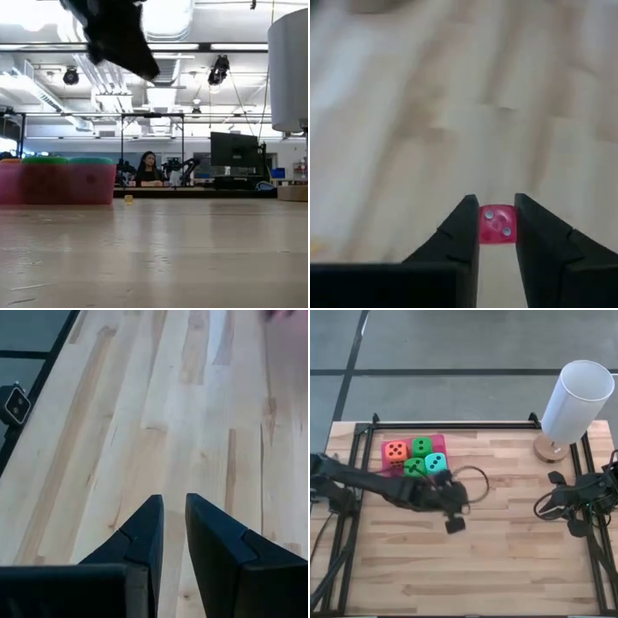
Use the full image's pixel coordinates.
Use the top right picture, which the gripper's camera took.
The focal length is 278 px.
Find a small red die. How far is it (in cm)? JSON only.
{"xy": [497, 224], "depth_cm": 10.0}
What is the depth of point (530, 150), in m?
0.30
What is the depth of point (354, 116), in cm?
34.2
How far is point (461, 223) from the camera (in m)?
0.08
